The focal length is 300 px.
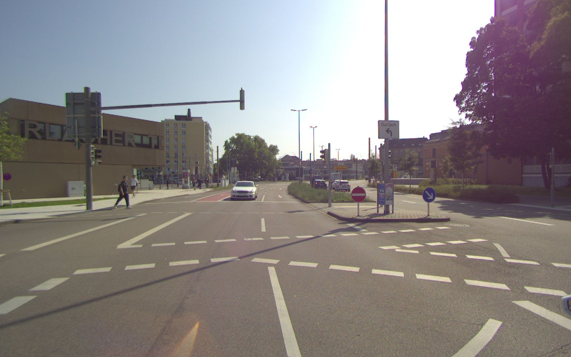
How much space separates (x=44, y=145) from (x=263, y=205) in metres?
20.9

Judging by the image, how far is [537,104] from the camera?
2261 centimetres

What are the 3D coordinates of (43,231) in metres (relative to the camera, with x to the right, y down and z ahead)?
(-6.63, 1.38, 8.17)

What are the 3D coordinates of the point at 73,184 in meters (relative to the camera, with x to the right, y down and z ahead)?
(-18.41, 0.53, 25.91)

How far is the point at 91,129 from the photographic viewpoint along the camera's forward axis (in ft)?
52.3

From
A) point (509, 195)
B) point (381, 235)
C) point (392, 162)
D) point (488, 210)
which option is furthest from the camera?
point (392, 162)

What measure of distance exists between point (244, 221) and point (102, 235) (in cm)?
407

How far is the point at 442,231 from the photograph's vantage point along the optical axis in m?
8.71

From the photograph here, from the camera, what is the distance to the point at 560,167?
35.5 m

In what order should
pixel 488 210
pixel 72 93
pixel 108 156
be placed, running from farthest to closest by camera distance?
pixel 108 156 > pixel 72 93 > pixel 488 210

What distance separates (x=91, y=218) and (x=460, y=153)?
27.6m

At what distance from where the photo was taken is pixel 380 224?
31.9ft

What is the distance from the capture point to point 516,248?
6.48 meters

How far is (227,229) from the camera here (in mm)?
8332

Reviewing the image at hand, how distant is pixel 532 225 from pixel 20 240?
14625mm

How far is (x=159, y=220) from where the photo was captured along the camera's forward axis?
1013 centimetres

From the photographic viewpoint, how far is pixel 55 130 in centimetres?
2748

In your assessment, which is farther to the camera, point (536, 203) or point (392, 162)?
point (392, 162)

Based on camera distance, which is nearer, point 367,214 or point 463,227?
point 463,227

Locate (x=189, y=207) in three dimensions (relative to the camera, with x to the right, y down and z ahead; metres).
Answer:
(-4.79, 1.37, 14.78)

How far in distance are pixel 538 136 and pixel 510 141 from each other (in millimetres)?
2250

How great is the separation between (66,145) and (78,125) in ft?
41.3

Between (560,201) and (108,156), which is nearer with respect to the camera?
(560,201)
